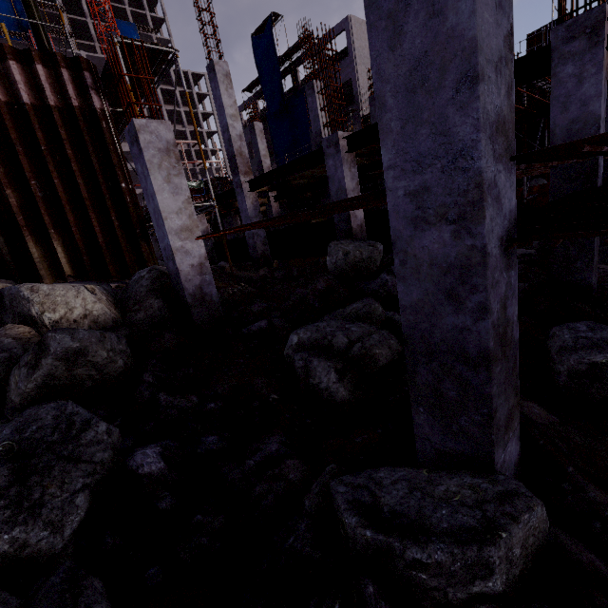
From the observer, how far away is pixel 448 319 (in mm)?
2047

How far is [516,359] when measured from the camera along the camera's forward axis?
232 cm

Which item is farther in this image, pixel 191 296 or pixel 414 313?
pixel 191 296

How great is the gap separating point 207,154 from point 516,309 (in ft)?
267

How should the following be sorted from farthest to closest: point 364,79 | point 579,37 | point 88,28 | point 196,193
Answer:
point 88,28, point 196,193, point 364,79, point 579,37

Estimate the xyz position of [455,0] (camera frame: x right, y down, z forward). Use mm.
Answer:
(751, -1504, 1507)

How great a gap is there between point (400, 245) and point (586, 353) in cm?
330

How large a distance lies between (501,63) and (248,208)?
11.0 metres

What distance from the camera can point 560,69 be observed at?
187 inches

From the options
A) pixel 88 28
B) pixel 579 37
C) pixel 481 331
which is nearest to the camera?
pixel 481 331

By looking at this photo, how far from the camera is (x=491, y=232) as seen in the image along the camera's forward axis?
1.79 m

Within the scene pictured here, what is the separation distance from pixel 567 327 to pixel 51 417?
19.5 ft

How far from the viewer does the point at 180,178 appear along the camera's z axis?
213 inches

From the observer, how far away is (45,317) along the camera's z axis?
4.79m

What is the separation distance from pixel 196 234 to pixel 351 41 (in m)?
32.5

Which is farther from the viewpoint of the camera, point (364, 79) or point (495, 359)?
point (364, 79)

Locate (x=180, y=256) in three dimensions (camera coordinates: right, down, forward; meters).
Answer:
(-2.23, -0.85, 5.50)

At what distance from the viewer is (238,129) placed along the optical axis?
1151cm

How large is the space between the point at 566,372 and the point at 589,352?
1.13ft

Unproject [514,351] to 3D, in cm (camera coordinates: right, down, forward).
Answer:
(157, 35, 227)

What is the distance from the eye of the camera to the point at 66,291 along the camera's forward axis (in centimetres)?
499

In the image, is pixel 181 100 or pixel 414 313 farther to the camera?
pixel 181 100

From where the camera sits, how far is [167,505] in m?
2.44
